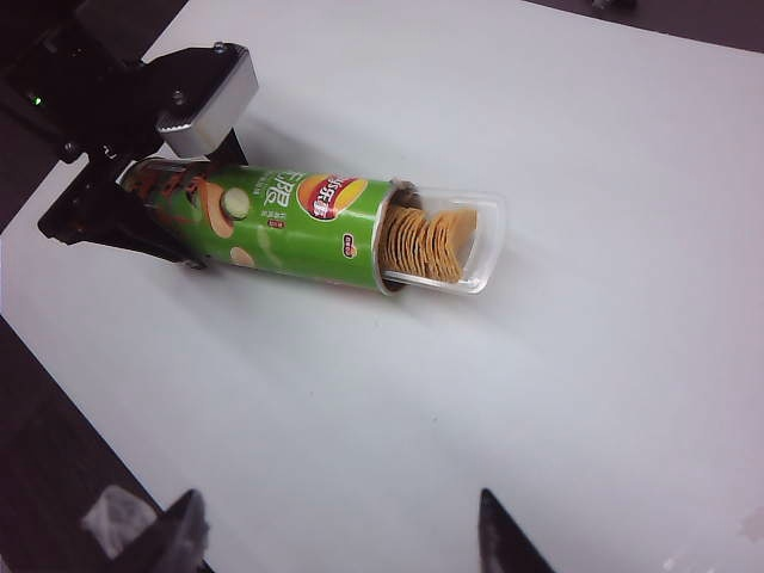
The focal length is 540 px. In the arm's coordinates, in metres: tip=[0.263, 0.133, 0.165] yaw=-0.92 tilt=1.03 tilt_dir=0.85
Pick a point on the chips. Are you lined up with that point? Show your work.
Chips: pixel (424, 238)
Going straight down, the gripper lands at: (505, 531)
Offset right in the image ≈ -0.022 m
Offset up in the image ≈ 0.139 m
Image right, in the arm's axes = (cos(yaw), sin(yaw)) = (cos(-0.92), sin(-0.92)) = (0.606, -0.796)
Image up, in the arm's axes = (-sin(yaw), cos(yaw)) = (0.796, 0.606)
Move = offset right × image right + offset up × image up = -0.022 × (0.606, -0.796) + 0.139 × (0.796, 0.606) = (0.097, 0.102) m
Goal = tip + move = (0.263, 0.133) + (0.097, 0.102) = (0.360, 0.235) m
Length of the move = √(0.097² + 0.102²) = 0.141 m
Lined up (within 0.02 m)? 0.141 ≥ 0.02, so no
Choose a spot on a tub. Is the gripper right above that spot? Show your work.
Tub: pixel (293, 221)
Going straight down, the gripper lands at: (505, 531)
Offset right in the image ≈ -0.095 m
Offset up in the image ≈ 0.155 m
Image right, in the arm's axes = (cos(yaw), sin(yaw)) = (cos(-0.92), sin(-0.92)) = (0.606, -0.796)
Image up, in the arm's axes = (-sin(yaw), cos(yaw)) = (0.796, 0.606)
Move = offset right × image right + offset up × image up = -0.095 × (0.606, -0.796) + 0.155 × (0.796, 0.606) = (0.066, 0.170) m
Goal = tip + move = (0.263, 0.133) + (0.066, 0.170) = (0.329, 0.303) m
Length of the move = √(0.066² + 0.170²) = 0.182 m
Lined up (within 0.02 m)? 0.182 ≥ 0.02, so no
